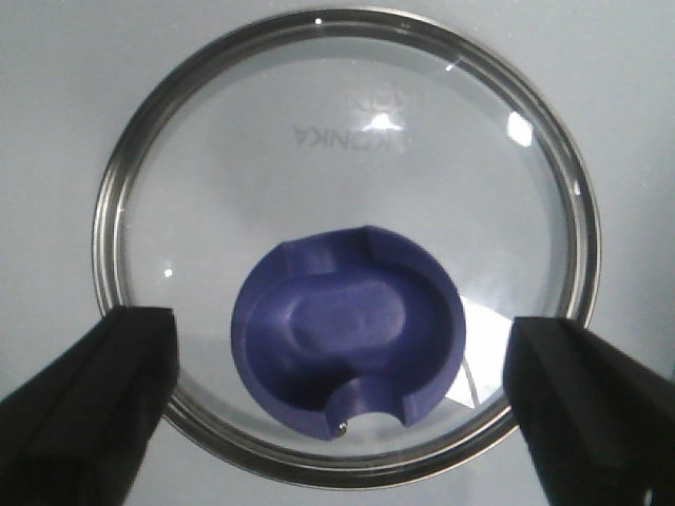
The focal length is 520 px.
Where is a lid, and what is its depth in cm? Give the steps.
Pixel: (314, 121)
Opposite edges: (204, 445), (478, 46)
Size in the image = sqrt((478 - 204)**2 + (445 - 46)**2) = 484 px
True size ~ 17.7 cm
Distance from the camera = focal length * true size / size in the image = 520 * 17.7 / 484 = 19.0 cm
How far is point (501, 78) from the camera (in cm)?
17.3
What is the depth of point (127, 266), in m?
0.19
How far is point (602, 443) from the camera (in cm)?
7.2
